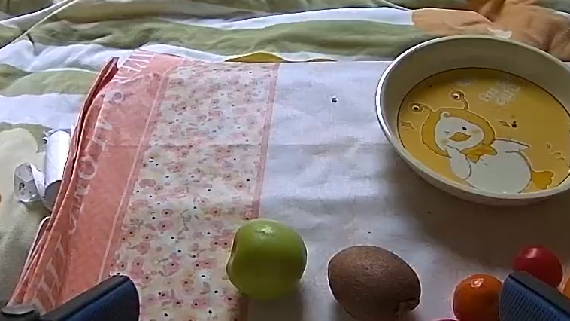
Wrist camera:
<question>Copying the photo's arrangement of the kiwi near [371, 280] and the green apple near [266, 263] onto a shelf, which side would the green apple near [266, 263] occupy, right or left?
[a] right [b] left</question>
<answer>[b] left</answer>
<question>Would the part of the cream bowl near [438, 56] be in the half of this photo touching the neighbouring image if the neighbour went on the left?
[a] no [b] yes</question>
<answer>[a] no</answer>
